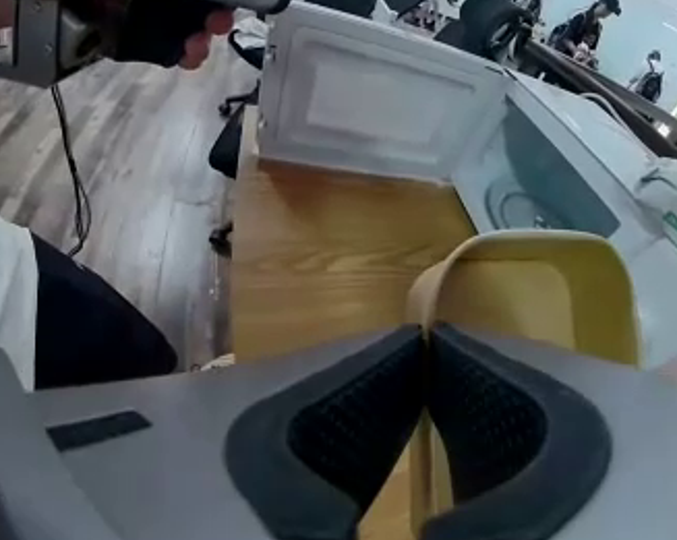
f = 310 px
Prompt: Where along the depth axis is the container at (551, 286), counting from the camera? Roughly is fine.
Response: 0.14m.

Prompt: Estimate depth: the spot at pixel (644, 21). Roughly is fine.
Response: 2.04m.

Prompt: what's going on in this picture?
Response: a gripper with black finger pads is holding the edge of a yellow container over a wood-look table, in front of a white microwave with its door open.

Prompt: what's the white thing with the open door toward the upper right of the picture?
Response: it looks like a microwave.

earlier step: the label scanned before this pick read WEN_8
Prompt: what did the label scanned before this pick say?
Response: it read WEN_8.

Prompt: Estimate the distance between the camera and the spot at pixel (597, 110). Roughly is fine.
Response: 0.37m.

